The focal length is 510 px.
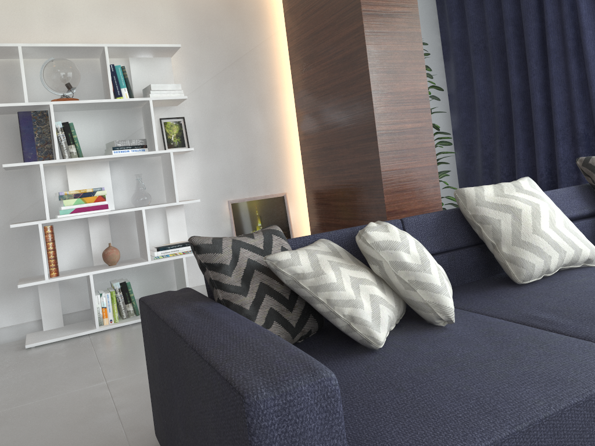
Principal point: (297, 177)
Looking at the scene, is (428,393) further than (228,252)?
No

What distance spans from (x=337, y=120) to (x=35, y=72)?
2041 millimetres

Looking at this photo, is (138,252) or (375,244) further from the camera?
(138,252)

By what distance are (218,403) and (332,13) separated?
2980 mm

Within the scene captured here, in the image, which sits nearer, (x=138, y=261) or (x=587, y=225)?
(x=587, y=225)

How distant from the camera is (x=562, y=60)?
3.79 meters

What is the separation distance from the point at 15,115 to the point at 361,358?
115 inches

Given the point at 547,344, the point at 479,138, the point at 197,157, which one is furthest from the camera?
the point at 479,138

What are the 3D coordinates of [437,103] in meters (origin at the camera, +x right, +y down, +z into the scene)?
(1.31, -0.69, 4.78)

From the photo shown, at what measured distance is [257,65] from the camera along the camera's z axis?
13.5 ft

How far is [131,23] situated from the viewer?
3.69 metres

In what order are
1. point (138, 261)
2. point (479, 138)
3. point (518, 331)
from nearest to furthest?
point (518, 331) < point (138, 261) < point (479, 138)

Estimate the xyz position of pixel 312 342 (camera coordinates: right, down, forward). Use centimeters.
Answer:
(5, 51, 159)

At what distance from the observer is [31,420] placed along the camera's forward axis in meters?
2.02

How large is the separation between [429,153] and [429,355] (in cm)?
218

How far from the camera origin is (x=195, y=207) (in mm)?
3831

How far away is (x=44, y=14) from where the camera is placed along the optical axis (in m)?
3.43

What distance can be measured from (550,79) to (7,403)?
12.9ft

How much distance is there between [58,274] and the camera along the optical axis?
3181mm

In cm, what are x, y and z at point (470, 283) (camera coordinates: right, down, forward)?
(71, 44, 210)

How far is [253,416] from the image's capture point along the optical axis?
2.67ft

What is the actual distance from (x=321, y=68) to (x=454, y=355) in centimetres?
267

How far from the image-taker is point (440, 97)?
4800 millimetres
